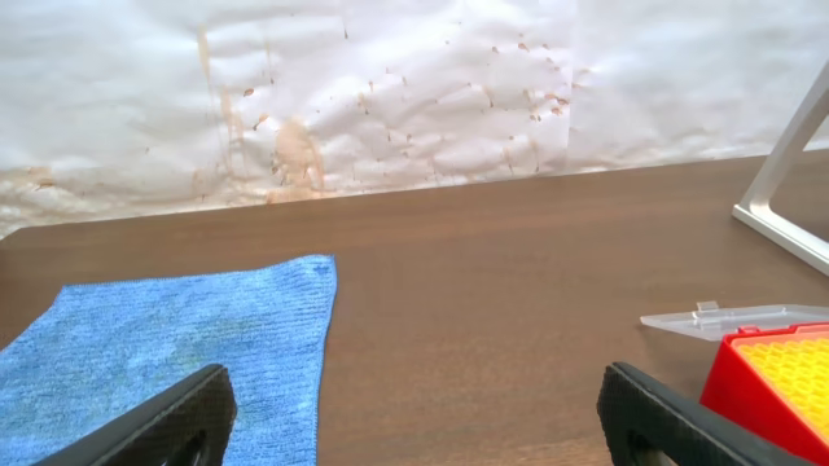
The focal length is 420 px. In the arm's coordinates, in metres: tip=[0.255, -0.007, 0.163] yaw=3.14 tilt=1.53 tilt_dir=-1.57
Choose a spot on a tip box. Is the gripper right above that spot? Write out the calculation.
Tip box: at (777, 377)
Going straight down, the gripper lands: below the image
Error right in the image ≈ 0.191 m
Error up in the image ≈ 0.108 m
Image right, in the arm's axes = (cos(yaw), sin(yaw)) = (cos(3.14), sin(3.14)) = (-1.000, 0.002)
Image up, in the arm's axes = (-sin(yaw), cos(yaw)) = (-0.002, -1.000)
Move = error right × image right + error up × image up = 0.191 × (-1.000, 0.002) + 0.108 × (-0.002, -1.000) = (-0.191, -0.108) m
New position = tip + move = (0.255, -0.007) + (-0.191, -0.108) = (0.064, -0.115) m
Length of the move = √((-0.191)² + (-0.108)²) = 0.219 m
Lined up (within 0.02 m)? 0.219 ≥ 0.02, so no
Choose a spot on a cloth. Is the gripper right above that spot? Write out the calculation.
Cloth: at (157, 350)
Going straight down, the gripper lands: below the image
Error right in the image ≈ -0.243 m
Error up in the image ≈ 0.189 m
Image right, in the arm's axes = (cos(yaw), sin(yaw)) = (cos(3.14), sin(3.14)) = (-1.000, 0.002)
Image up, in the arm's axes = (-sin(yaw), cos(yaw)) = (-0.002, -1.000)
Move = error right × image right + error up × image up = -0.243 × (-1.000, 0.002) + 0.189 × (-0.002, -1.000) = (0.243, -0.189) m
New position = tip + move = (0.255, -0.007) + (0.243, -0.189) = (0.498, -0.196) m
Length of the move = √(0.243² + (-0.189)²) = 0.308 m
Lined up (within 0.02 m)? 0.308 ≥ 0.02, so no
